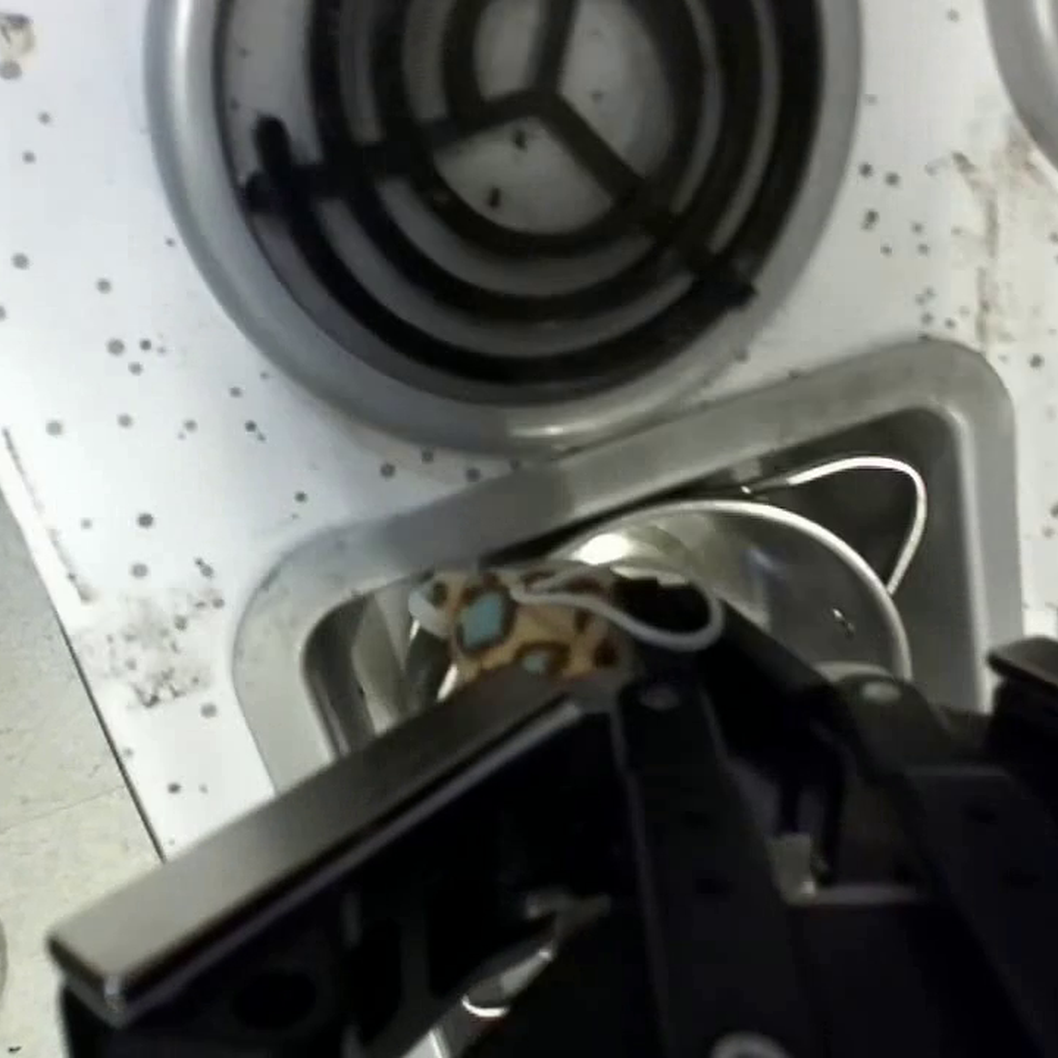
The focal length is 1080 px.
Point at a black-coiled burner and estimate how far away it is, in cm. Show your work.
Pixel: (703, 207)
Edge pixels: (246, 199), (795, 199)
Size in pixels = 795 - 246 = 549 px
Physical size ~ 10.1 cm
Distance from the camera = focal length * physical size / size in pixels = 1080 * 10.1 / 549 = 19.9 cm
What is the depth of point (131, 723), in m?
0.217
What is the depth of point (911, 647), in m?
0.269
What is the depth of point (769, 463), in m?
0.232
